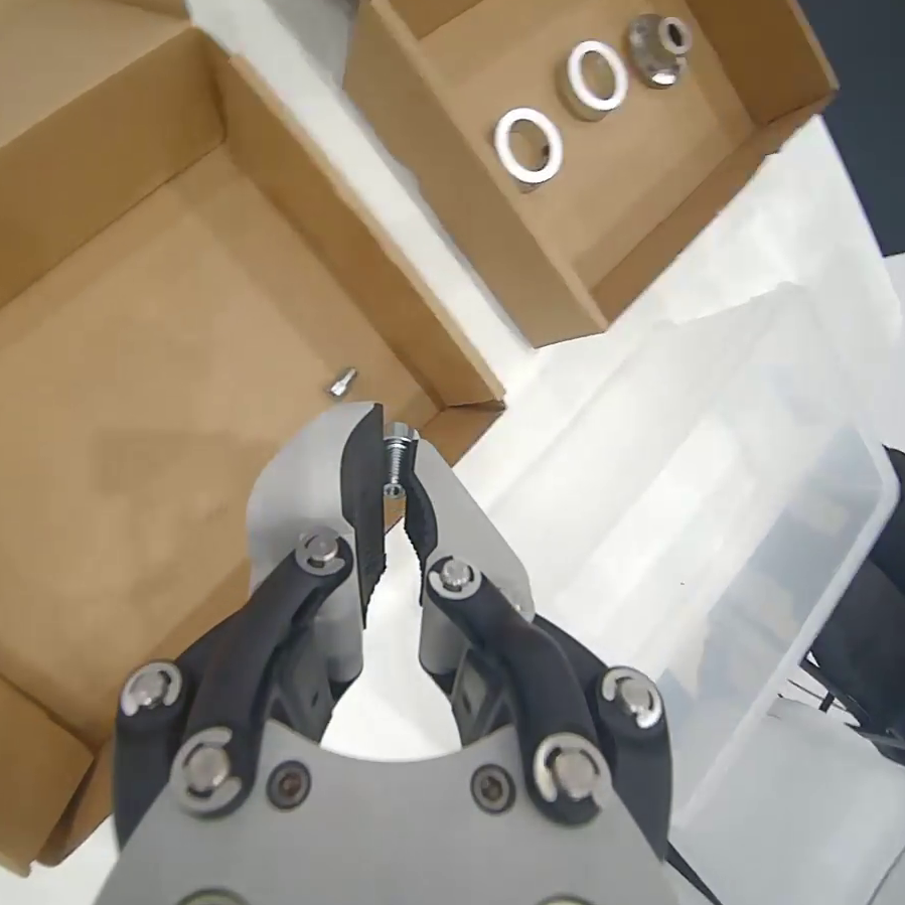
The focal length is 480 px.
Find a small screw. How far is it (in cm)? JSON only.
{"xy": [397, 445], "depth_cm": 13.3}
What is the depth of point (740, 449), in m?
0.41
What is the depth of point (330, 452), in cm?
10.9
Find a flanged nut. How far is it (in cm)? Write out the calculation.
Location: (658, 46)
Edges: (653, 86), (662, 17)
Size in pixels = sqrt((662 - 653)^2 + (86 - 17)^2) = 70 px
Physical size ≈ 4.8 cm
Depth = focal length * physical size / size in pixels = 480 * 4.8 / 70 = 32.9 cm
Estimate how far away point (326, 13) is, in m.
0.28
